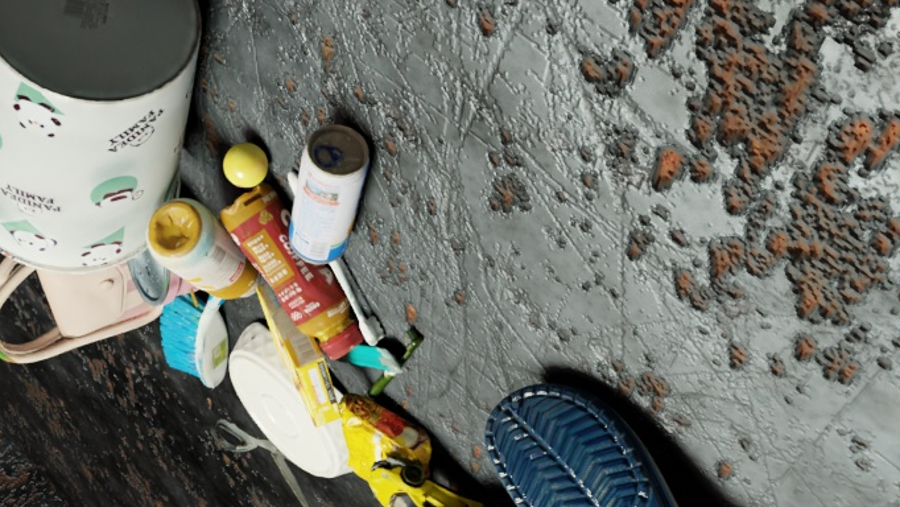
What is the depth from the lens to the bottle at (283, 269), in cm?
113.2
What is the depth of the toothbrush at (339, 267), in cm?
110.1
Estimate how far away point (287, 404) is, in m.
1.347
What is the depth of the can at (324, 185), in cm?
99.6
